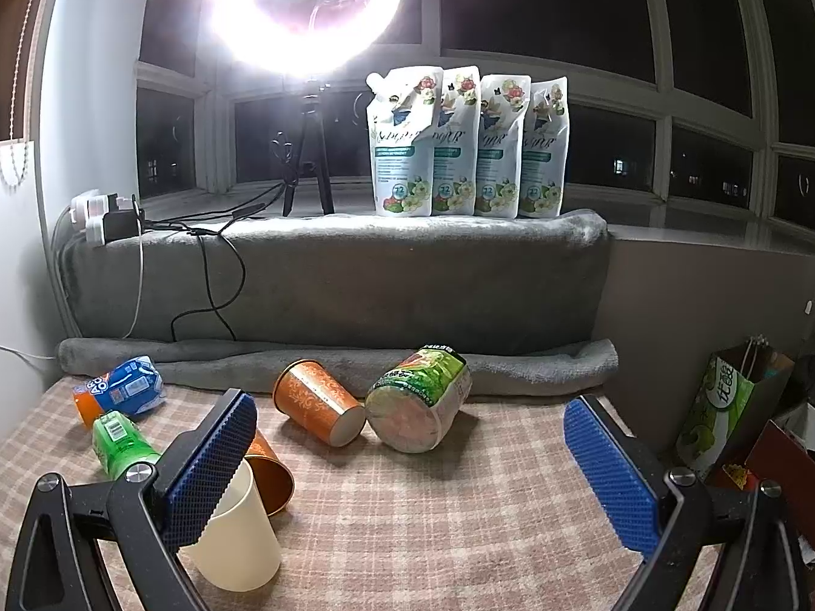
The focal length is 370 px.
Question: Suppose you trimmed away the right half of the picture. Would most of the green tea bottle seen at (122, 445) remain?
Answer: yes

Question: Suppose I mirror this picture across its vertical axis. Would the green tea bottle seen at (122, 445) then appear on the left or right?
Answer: right

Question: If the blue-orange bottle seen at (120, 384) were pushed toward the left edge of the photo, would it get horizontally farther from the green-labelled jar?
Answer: yes

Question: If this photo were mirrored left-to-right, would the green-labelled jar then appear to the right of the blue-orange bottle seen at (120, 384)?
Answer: no

